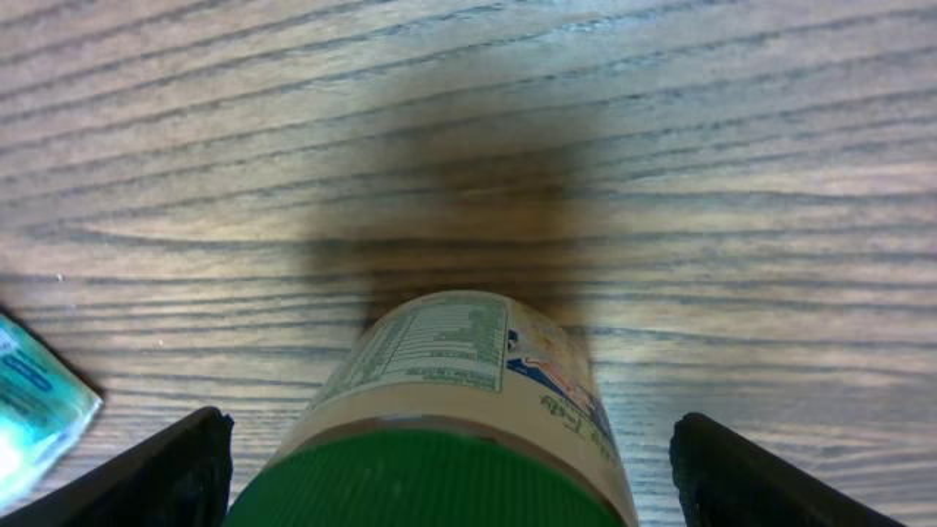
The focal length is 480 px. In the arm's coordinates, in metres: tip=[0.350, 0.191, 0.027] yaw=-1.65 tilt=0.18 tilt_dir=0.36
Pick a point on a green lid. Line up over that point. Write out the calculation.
Green lid: at (412, 477)
Where the gripper would land: (474, 359)
Error right in the image: about -0.003 m
Error up in the image: about 0.020 m (measured in the arm's xy plane; from this camera angle, the point appears below the landing spot)
Image right, in the arm's axes = (cos(yaw), sin(yaw)) = (cos(-1.65), sin(-1.65)) = (-0.079, -0.997)
Image up, in the arm's axes = (-sin(yaw), cos(yaw)) = (0.997, -0.079)
Move = error right * image right + error up * image up = -0.003 * (-0.079, -0.997) + 0.020 * (0.997, -0.079) = (0.020, 0.001) m
New position = tip + move = (0.350, 0.191) + (0.020, 0.001) = (0.370, 0.192) m
Distance to move = sqrt(0.020^2 + 0.001^2) = 0.02002 m
Lined up to begin with (within 0.02 m)? 0.02002 >= 0.02, so no
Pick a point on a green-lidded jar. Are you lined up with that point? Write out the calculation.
Green-lidded jar: at (450, 434)
Where the gripper would land: (474, 359)
Error right in the image: about 0.000 m
Error up in the image: about 0.020 m (measured in the arm's xy plane; from this camera angle, the point appears below the landing spot)
Image right, in the arm's axes = (cos(yaw), sin(yaw)) = (cos(-1.65), sin(-1.65)) = (-0.079, -0.997)
Image up, in the arm's axes = (-sin(yaw), cos(yaw)) = (0.997, -0.079)
Move = error right * image right + error up * image up = 0.000 * (-0.079, -0.997) + 0.020 * (0.997, -0.079) = (0.020, -0.002) m
New position = tip + move = (0.350, 0.191) + (0.020, -0.002) = (0.370, 0.189) m
Distance to move = sqrt(0.020^2 + (-0.002)^2) = 0.02010 m
Lined up (within 0.02 m)? 0.02010 >= 0.02, so no
